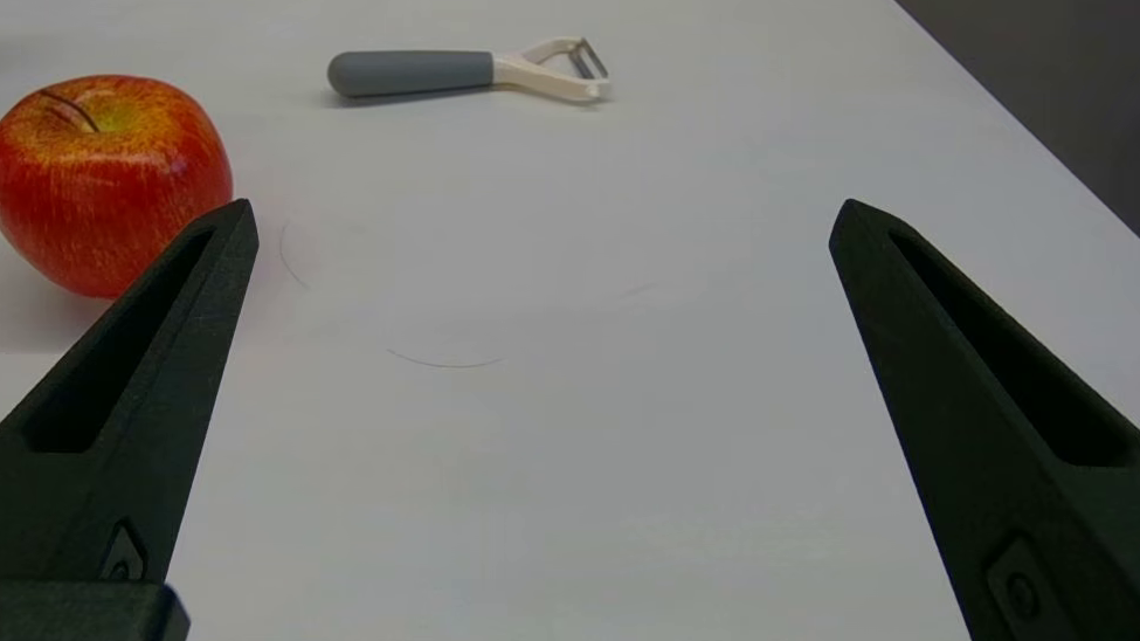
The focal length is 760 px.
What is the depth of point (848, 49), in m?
0.457
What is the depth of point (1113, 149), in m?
0.756
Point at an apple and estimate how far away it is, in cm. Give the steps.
Location: (106, 183)
Opposite edges: (13, 246), (189, 96)
Size in the image = √((189 - 13)² + (246 - 96)²) = 231 px
Actual size ≈ 8.6 cm
Depth = focal length × actual size / size in the image = 760 × 8.6 / 231 = 28.3 cm
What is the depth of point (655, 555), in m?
0.232
